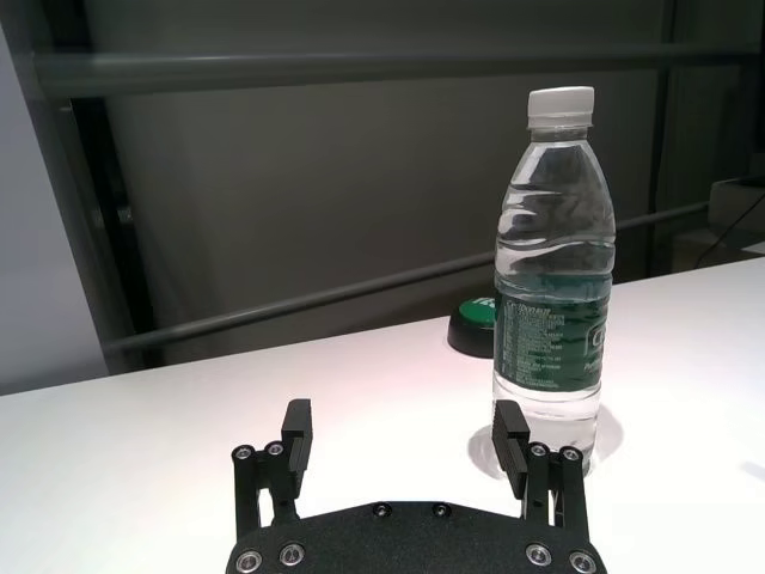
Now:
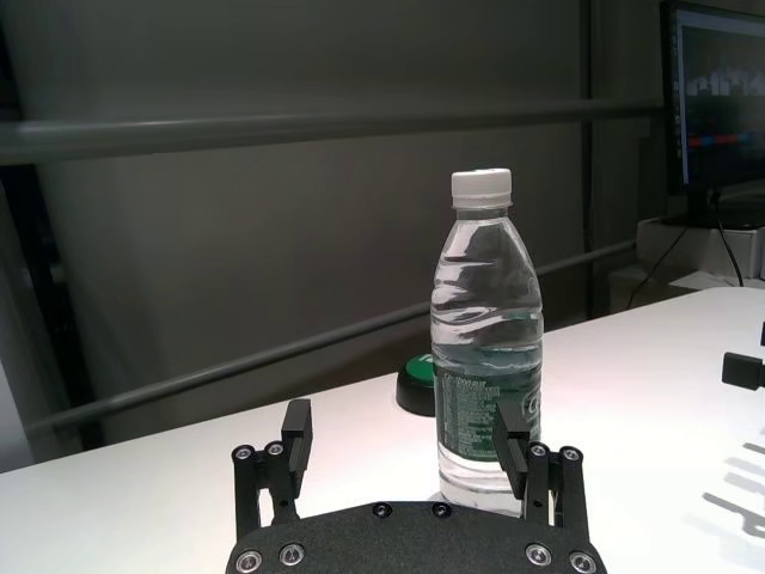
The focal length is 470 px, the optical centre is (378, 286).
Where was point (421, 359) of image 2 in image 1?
[475, 301]
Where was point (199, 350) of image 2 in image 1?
[252, 290]
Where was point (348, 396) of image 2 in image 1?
[399, 334]
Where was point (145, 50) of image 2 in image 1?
out of view
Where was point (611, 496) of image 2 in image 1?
[668, 442]
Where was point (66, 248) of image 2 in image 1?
[132, 183]
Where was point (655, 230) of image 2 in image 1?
[732, 191]
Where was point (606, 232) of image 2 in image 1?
[675, 193]
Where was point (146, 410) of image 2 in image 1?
[203, 343]
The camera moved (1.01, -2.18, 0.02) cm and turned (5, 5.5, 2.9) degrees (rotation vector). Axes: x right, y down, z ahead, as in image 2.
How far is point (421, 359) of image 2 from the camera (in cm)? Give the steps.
In image 1: (475, 301)
Lens distortion: small
Without the rotation = (475, 301) rotated by (-5, -5.5, -2.9) degrees = (431, 338)
Disparity in y = 338 - 359 = -21 px
Pixels from centre = 338 - 286 = 52 px
Depth = (focal length * move down - pixels from centre * move ahead) / disparity = (470 * (-2.18) - 52 * 0.02) / (-21) = (-1024.6 - 1.04) / (-21) = -1025.64 / (-21) = 48.8 cm
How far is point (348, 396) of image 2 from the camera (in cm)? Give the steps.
In image 1: (399, 334)
Lens distortion: small
Without the rotation = (399, 334) rotated by (-5, -5.5, -2.9) degrees = (357, 376)
Disparity in y = 376 - 396 = -20 px
Pixels from centre = 376 - 286 = 90 px
Depth = (focal length * move down - pixels from centre * move ahead) / disparity = (470 * (-2.18) - 90 * 0.02) / (-20) = (-1024.6 - 1.8) / (-20) = -1026.4 / (-20) = 51.3 cm
